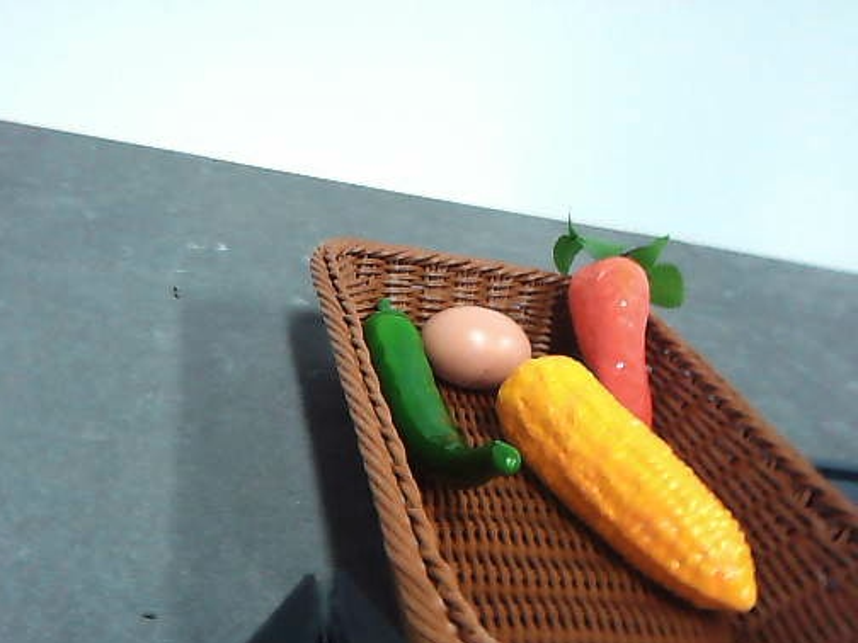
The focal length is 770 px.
**gripper axis vs the green pepper seen at [419, 395]: inside 5 cm?**
No.

**fingertips to the brown wicker basket seen at [450, 577] under 6 cm?**
No.

**How far is the green pepper seen at [419, 395] in front of your fingers, counting only the gripper's forward direction?**
22.5 cm.

**Could you estimate how far the orange-yellow corn seen at [629, 482] is from the fingertips of the gripper?**
21.8 cm.

